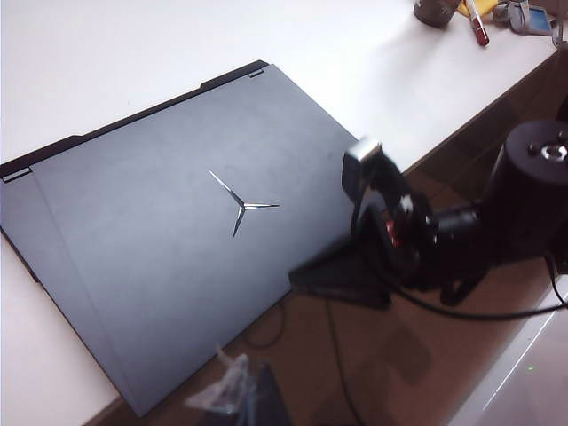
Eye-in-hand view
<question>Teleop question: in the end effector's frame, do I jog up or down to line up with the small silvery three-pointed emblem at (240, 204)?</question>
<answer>Down</answer>
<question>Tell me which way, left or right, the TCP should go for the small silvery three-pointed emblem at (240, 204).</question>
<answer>Left</answer>
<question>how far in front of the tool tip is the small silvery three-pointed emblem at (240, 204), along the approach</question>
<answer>0.299 metres</answer>
